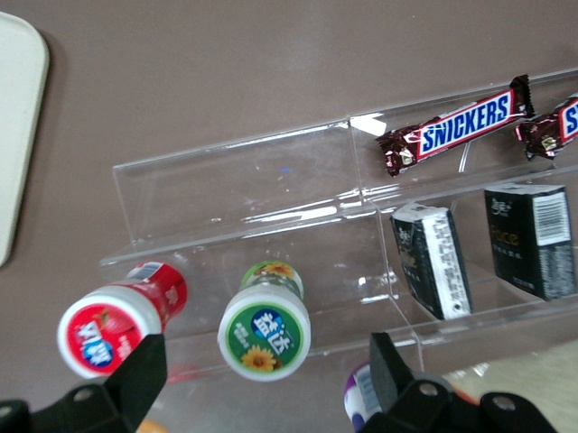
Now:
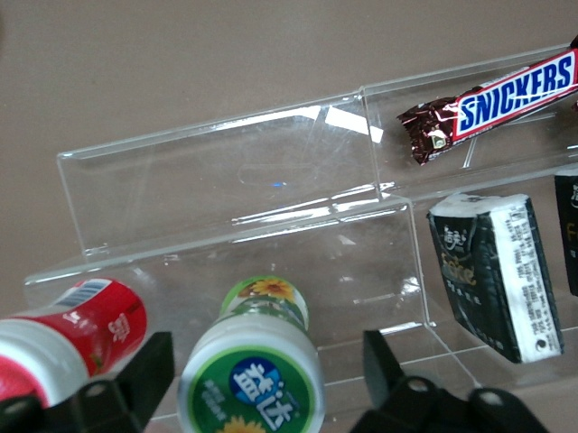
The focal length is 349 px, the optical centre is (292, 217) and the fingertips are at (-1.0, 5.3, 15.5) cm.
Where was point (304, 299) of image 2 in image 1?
[300, 276]
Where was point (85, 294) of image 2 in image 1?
[147, 272]
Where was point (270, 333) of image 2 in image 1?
[276, 295]
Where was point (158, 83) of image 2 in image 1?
[188, 109]
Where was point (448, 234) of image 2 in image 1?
[401, 233]
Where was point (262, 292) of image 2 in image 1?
[270, 272]
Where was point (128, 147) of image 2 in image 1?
[165, 161]
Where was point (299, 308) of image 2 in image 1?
[296, 283]
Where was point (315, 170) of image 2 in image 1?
[312, 180]
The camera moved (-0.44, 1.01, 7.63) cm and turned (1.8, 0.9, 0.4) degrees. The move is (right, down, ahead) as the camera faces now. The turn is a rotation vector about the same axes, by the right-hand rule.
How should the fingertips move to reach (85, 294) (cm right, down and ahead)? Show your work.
Same point in image 1: (147, 272)
Lens distortion: small
Without the rotation = (147, 272) rotated by (-1.8, -0.9, -0.4) degrees = (140, 285)
Disparity in x = 140 − 85 = 55 px
Pixels from centre = 140 − 292 = -152 px
Depth = (focal length × move right − pixels from centre × move ahead) ÷ disparity = (349 × (-0.44) − (-152) × 7.63) ÷ 55 = (-153.56 − (-1159.76)) ÷ 55 = 1006.2 ÷ 55 = 18.3 cm
Right of the camera ≈ -11.0 cm
Down from the camera ≈ 4.1 cm
Offset = (right, down, depth) − fingertips = (-11.0, 4.1, 18.3) − (-1.0, 5.3, 15.5) = (-10.0, -1.2, 2.8) cm
Between the fingers? no
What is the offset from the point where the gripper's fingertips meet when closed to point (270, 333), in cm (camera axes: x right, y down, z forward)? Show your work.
Same point in image 1: (276, 295)
Lens distortion: small
Without the rotation = (276, 295) rotated by (-1.8, -0.9, -0.4) degrees = (271, 307)
Disparity in y = 307 − 333 = -26 px
Pixels from centre = 307 − 217 = 90 px
Depth = (focal length × move down − pixels from centre × move ahead) ÷ disparity = (349 × 1.01 − 90 × 7.63) ÷ (-26) = (352.49 − 686.7) ÷ (-26) = -334.21 ÷ (-26) = 12.9 cm
Right of the camera = (x − centre x) × depth ÷ focal length = (270 − 292) × 12.9 ÷ 349 = -0.8 cm
Down from the camera = (y − centre y) × depth ÷ focal length = (333 − 217) × 12.9 ÷ 349 = 4.3 cm
Offset = (right, down, depth) − fingertips = (-0.8, 4.3, 12.9) − (-1.0, 5.3, 15.5) = (0.2, -1.0, -2.6) cm
Between the fingers? maybe
